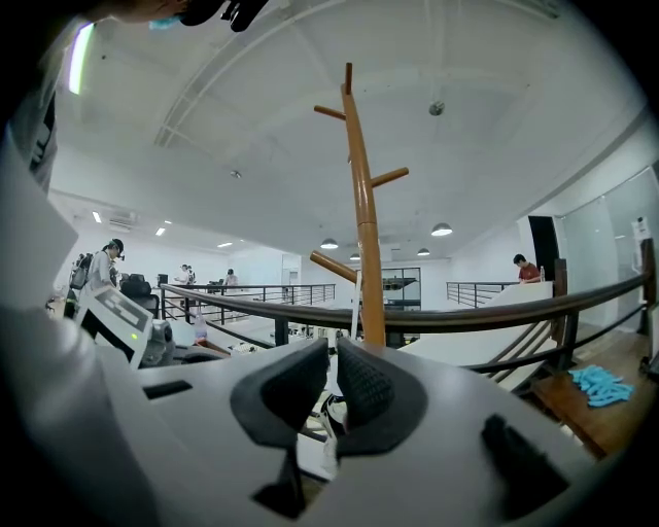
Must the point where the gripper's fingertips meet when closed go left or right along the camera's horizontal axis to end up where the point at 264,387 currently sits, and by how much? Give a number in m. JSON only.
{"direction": "left", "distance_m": 0.022}

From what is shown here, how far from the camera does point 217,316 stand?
11.673 feet

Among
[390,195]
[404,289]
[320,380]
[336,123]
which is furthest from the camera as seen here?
[404,289]

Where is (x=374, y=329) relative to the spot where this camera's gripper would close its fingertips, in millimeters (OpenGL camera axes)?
(68, -43, -100)

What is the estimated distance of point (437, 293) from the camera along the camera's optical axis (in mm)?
6403

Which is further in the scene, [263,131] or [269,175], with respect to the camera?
[269,175]

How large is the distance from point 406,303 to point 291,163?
752.5 centimetres

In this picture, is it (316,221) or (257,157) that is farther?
(316,221)

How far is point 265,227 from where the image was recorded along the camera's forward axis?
4.261m

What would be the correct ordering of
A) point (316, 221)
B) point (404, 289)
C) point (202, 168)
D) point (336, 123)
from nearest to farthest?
point (336, 123), point (202, 168), point (316, 221), point (404, 289)

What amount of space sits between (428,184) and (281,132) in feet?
11.247

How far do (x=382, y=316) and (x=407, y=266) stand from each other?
8.023 m

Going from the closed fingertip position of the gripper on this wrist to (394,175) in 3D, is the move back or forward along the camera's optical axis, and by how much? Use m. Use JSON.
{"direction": "forward", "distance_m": 0.152}

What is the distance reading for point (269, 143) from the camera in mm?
2323

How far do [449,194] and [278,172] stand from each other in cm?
433.1

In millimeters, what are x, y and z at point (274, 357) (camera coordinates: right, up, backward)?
(-29, -48, -69)

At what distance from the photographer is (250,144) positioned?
89.63 inches

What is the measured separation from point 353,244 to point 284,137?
522.9cm

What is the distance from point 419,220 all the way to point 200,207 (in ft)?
20.683

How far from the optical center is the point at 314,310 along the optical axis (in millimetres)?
660

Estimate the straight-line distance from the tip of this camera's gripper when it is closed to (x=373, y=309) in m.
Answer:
0.125

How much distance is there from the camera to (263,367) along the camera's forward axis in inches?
2.38

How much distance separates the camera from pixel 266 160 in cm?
268.3

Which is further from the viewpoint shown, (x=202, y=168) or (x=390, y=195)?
(x=390, y=195)

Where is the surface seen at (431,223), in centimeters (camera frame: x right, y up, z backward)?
(357.0, 137.0, -488.4)

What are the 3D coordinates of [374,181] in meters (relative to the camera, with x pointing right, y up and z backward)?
(0.076, 0.142, -0.251)

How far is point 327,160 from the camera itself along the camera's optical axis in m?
2.803
